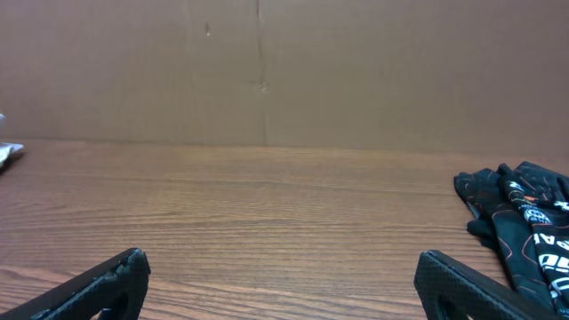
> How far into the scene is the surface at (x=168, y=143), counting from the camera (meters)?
0.672 meters.
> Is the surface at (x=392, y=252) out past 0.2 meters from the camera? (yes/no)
Yes.
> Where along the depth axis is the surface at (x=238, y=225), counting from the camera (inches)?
15.8 inches.
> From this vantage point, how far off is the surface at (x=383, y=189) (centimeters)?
47.8 centimeters.
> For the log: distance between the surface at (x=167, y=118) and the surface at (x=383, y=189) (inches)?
18.8 inches.
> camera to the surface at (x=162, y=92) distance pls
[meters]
0.617 meters.
